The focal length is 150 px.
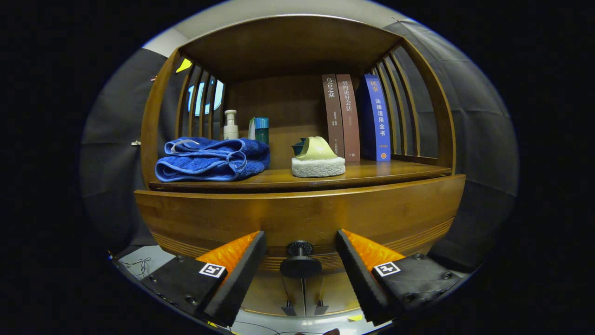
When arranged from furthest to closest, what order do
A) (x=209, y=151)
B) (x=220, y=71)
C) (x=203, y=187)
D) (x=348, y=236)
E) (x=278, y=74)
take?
1. (x=278, y=74)
2. (x=220, y=71)
3. (x=209, y=151)
4. (x=203, y=187)
5. (x=348, y=236)

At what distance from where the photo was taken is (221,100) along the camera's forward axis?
1.439 feet

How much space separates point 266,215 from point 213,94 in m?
0.475

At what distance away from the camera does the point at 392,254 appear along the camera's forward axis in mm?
80

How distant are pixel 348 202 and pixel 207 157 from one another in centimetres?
19.0

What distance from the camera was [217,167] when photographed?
182mm

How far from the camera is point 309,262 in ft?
0.344

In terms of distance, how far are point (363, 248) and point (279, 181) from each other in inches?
4.63

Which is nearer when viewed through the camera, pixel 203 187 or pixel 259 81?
pixel 203 187

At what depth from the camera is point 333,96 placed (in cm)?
32.0

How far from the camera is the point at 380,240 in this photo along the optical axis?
14.0cm

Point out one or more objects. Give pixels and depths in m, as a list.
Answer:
- teal box (260, 129): 0.368 m
- drawer (297, 221): 0.134 m
- white pump bottle (231, 125): 0.372 m
- white fluffy slipper (318, 164): 0.183 m
- folded blue towel (211, 160): 0.181 m
- slatted side wall (399, 111): 0.290 m

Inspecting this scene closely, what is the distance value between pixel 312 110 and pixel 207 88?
0.358 m

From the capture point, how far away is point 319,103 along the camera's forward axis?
0.473 meters

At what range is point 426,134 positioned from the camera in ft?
1.916

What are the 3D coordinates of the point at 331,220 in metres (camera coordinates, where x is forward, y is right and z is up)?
(0.135, 0.028, -0.050)

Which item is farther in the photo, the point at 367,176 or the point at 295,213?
the point at 367,176

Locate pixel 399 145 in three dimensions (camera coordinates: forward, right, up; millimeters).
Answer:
(344, 265, 88)
